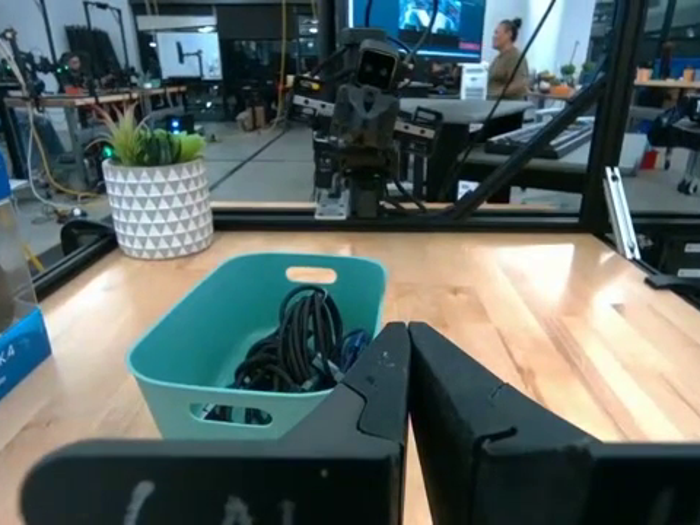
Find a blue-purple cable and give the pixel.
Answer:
[353, 347]

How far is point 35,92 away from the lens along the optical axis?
14.316ft

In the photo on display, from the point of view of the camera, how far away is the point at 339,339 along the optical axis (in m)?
0.373

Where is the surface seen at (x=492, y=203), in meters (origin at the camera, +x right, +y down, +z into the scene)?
(0.268, -0.111, 0.885)

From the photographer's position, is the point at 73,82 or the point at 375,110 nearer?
the point at 375,110

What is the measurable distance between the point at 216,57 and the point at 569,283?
5.899 meters

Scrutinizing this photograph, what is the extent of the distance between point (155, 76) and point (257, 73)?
1.180 metres

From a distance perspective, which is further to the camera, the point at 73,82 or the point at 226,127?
the point at 226,127

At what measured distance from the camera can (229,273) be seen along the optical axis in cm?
42.6

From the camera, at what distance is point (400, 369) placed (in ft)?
0.259

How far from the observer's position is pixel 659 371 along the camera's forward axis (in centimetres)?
40.6

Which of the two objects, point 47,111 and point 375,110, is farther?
point 47,111

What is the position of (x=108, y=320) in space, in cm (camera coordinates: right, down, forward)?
(-25.3, 6.1, 49.9)

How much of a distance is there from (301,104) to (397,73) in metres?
0.123

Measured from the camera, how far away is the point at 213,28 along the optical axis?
18.117 feet

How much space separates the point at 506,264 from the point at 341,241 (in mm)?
246

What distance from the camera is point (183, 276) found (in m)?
0.604

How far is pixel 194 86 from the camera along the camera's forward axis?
5763 millimetres
